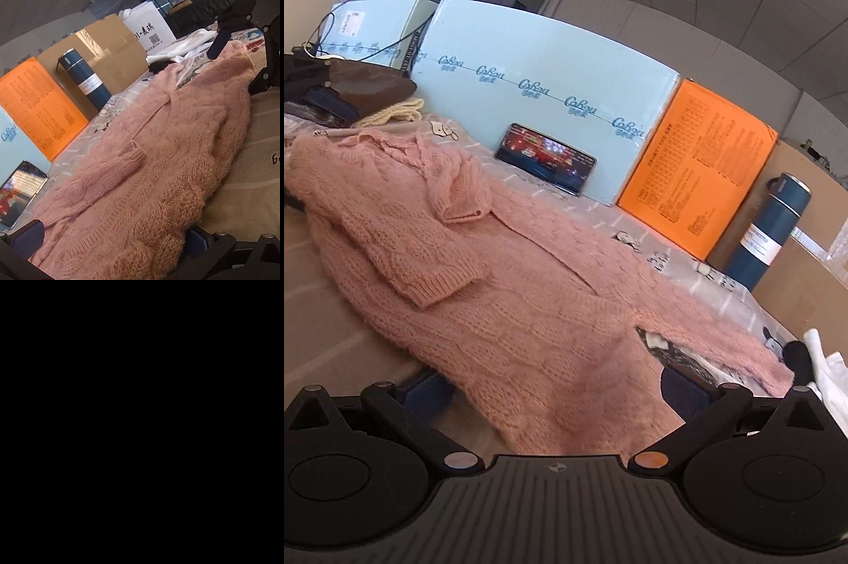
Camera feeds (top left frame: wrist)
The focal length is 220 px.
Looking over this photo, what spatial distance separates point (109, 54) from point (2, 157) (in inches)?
20.80

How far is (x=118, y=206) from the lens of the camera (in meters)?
0.20

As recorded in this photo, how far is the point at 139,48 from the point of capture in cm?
85.5

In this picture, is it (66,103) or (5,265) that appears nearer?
(5,265)

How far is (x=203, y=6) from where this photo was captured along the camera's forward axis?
165.9cm

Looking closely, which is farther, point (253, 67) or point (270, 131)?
point (253, 67)

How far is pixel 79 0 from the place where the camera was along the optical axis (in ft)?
15.10

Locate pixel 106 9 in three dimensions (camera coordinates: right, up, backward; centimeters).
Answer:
(-82.4, 387.3, -553.3)

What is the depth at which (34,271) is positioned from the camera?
5.7 centimetres

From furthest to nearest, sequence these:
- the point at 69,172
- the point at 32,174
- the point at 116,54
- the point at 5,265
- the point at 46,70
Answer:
the point at 116,54, the point at 46,70, the point at 32,174, the point at 69,172, the point at 5,265

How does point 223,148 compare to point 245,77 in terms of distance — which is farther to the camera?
point 245,77

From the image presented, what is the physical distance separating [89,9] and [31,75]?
6358mm

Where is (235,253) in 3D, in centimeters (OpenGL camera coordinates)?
(4.4, -4.8, -7.9)

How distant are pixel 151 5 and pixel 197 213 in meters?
1.02

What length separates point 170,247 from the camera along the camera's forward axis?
0.373 ft

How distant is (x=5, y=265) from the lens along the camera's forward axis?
0.06 metres

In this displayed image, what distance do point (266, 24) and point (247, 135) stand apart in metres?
0.13

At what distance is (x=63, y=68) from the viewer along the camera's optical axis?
1.976 ft

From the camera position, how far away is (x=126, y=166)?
0.23 meters

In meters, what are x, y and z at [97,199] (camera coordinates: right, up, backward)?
(-0.046, -0.064, -0.228)

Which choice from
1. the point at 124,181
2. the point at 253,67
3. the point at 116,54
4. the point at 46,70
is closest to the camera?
the point at 124,181

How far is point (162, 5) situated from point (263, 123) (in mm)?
6247

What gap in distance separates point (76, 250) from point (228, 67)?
0.29 metres
